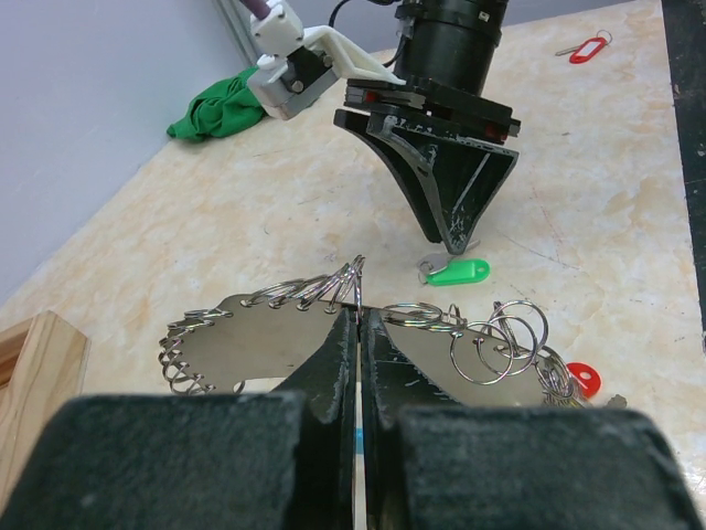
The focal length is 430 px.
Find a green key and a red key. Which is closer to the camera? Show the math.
Green key: at (469, 271), depth ≈ 32.0 cm
Red key: at (587, 375), depth ≈ 24.4 cm
Compare the depths: 24.4 < 32.0
Closer to the camera: red key
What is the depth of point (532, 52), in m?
0.528
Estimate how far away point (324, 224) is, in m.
0.426
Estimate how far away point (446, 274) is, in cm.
32.7
